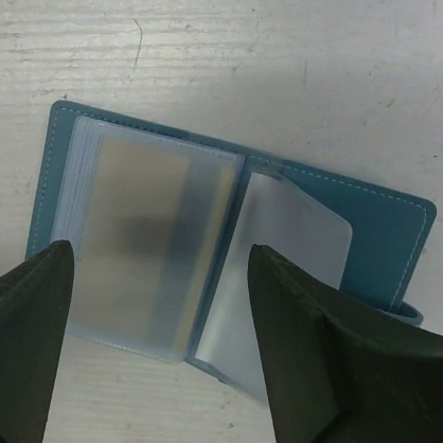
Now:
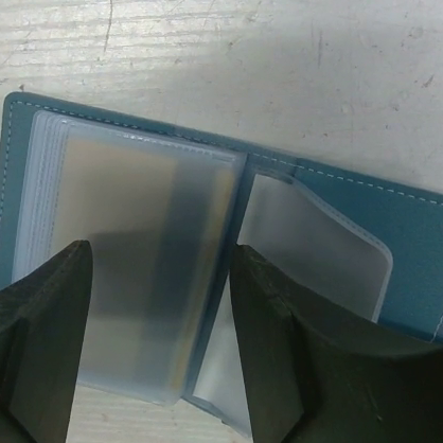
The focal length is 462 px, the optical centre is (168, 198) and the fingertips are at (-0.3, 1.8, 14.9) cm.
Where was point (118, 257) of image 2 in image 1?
[138, 237]
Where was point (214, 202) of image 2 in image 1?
[218, 194]
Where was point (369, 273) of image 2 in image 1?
[339, 253]
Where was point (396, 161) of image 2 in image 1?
[365, 165]
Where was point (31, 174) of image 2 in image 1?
[70, 167]
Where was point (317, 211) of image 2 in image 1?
[301, 202]
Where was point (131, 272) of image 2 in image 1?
[148, 251]
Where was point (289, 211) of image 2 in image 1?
[279, 202]
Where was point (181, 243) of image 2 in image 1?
[190, 226]
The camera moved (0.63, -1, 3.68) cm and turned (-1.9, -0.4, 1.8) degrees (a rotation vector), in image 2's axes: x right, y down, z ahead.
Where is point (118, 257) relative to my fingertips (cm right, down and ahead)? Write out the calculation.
Match in image 1: (138, 237)
Lens distortion: small
Without the rotation = (138, 237) rotated by (1.9, 0.4, -1.8) degrees = (142, 222)
Parallax in y = 222 - 257 = -35 px
Pixels from centre = 222 - 198 = 24 px
Depth = (focal length × move down - pixels from centre × move ahead) / parallax = (462 × (-1) - 24 × 3.68) / (-35) = (-462 - 88.32) / (-35) = -550.32 / (-35) = 15.7 cm
Right of the camera = (x - centre x) × depth / focal length = (118 - 168) × 15.7 / 462 = -1.7 cm
Down from the camera = (y - centre y) × depth / focal length = (257 - 198) × 15.7 / 462 = 2.0 cm
From the fingertips = (right, down, depth) - fingertips = (-1.7, 2.0, 15.7) - (-0.3, 1.8, 14.9) = (-1.4, 0.2, 0.8) cm
Is that point where the fingertips would close? yes
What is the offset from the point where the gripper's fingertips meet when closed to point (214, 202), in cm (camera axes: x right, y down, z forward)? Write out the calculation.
Match in image 1: (218, 194)
Lens distortion: small
Without the rotation = (218, 194) rotated by (1.9, 0.4, -1.8) degrees = (221, 177)
Parallax in y = 177 - 202 = -25 px
Pixels from centre = 177 - 198 = -21 px
Depth = (focal length × move down - pixels from centre × move ahead) / parallax = (462 × (-1) - (-21) × 3.68) / (-25) = (-462 - (-77.28)) / (-25) = -384.72 / (-25) = 15.4 cm
Right of the camera = (x - centre x) × depth / focal length = (214 - 168) × 15.4 / 462 = 1.5 cm
Down from the camera = (y - centre y) × depth / focal length = (202 - 198) × 15.4 / 462 = 0.1 cm
From the fingertips = (right, down, depth) - fingertips = (1.5, 0.1, 15.4) - (-0.3, 1.8, 14.9) = (1.8, -1.7, 0.5) cm
Is that point where the fingertips would close? no
